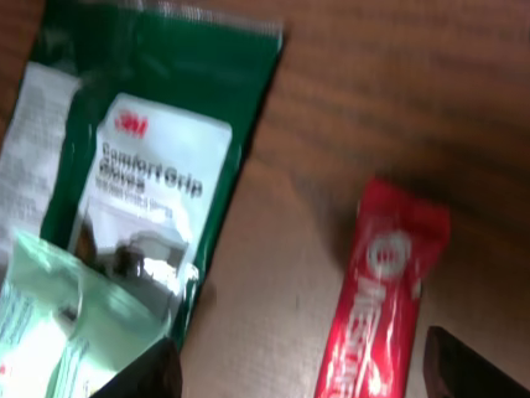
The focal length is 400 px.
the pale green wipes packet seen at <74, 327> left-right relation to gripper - Left
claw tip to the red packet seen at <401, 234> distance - 57 mm
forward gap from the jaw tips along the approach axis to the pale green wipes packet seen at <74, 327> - 42 mm
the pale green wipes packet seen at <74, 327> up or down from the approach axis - Down
